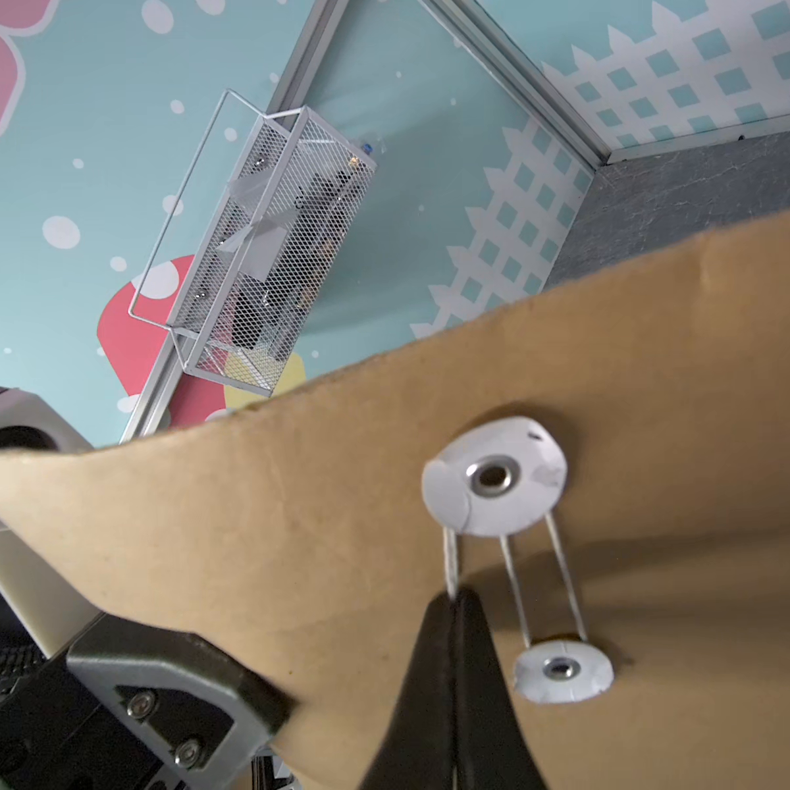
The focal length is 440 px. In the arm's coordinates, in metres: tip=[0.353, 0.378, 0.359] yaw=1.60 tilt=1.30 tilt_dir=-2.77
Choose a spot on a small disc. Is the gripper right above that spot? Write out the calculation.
Small disc: at (563, 669)
Where the gripper would land: (503, 643)
Gap right in the image ≈ 0.008 m
Gap up in the image ≈ -0.004 m
Image right, in the arm's axes = (cos(yaw), sin(yaw)) = (cos(1.60), sin(1.60)) = (-0.029, 1.000)
Image up, in the arm's axes = (-sin(yaw), cos(yaw)) = (-1.000, -0.029)
Move = gap right * image right + gap up * image up = 0.008 * (-0.029, 1.000) + (-0.004) * (-1.000, -0.029) = (0.004, 0.008) m
New position = tip + move = (0.353, 0.378) + (0.004, 0.008) = (0.357, 0.386) m
Length of the move = sqrt(0.004^2 + 0.008^2) = 0.009 m
Lined up (within 0.02 m)? 0.009 < 0.02, so yes
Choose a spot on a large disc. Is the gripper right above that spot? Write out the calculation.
Large disc: at (493, 476)
Where the gripper would land: (503, 643)
Gap right in the image ≈ 0.033 m, ignoring height (the point only appears left of the landing spot because of the viewpoint)
Gap up in the image ≈ 0.016 m
Image right, in the arm's axes = (cos(yaw), sin(yaw)) = (cos(1.60), sin(1.60)) = (-0.029, 1.000)
Image up, in the arm's axes = (-sin(yaw), cos(yaw)) = (-1.000, -0.029)
Move = gap right * image right + gap up * image up = 0.033 * (-0.029, 1.000) + 0.016 * (-1.000, -0.029) = (-0.017, 0.033) m
New position = tip + move = (0.353, 0.378) + (-0.017, 0.033) = (0.336, 0.411) m
Length of the move = sqrt((-0.017)^2 + 0.033^2) = 0.037 m
Lined up (within 0.02 m)? 0.037 >= 0.02, so no
